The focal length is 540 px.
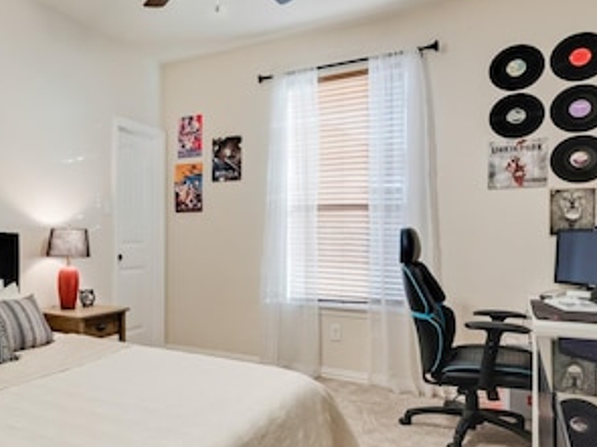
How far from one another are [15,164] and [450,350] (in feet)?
9.61

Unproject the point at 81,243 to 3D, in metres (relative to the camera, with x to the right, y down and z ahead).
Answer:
(-1.52, 0.14, 3.52)

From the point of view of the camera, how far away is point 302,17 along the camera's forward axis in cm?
418

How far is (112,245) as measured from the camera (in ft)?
13.9

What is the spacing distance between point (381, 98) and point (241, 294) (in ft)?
6.37

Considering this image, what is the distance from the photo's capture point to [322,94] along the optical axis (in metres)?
4.50

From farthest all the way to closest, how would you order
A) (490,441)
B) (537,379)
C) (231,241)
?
(231,241) > (490,441) > (537,379)

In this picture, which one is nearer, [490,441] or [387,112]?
[490,441]

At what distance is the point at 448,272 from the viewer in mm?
4149

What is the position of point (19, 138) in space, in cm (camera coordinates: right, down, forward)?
(-190, -59, 334)

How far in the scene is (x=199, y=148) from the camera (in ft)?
16.0

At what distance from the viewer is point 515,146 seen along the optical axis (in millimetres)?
4034

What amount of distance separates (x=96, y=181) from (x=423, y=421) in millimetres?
2860

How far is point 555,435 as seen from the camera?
1.57 meters

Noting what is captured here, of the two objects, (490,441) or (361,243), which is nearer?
(490,441)

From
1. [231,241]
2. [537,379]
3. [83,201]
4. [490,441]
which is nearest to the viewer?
[537,379]

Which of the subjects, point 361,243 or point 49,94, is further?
point 361,243

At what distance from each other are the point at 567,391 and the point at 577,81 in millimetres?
2725

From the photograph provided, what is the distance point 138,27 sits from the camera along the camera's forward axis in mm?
4076

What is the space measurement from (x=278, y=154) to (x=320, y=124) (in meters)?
0.41

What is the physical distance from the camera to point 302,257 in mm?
4457

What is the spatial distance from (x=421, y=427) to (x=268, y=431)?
6.17 feet

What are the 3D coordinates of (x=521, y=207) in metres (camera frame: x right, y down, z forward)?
(1.38, -0.10, 4.01)
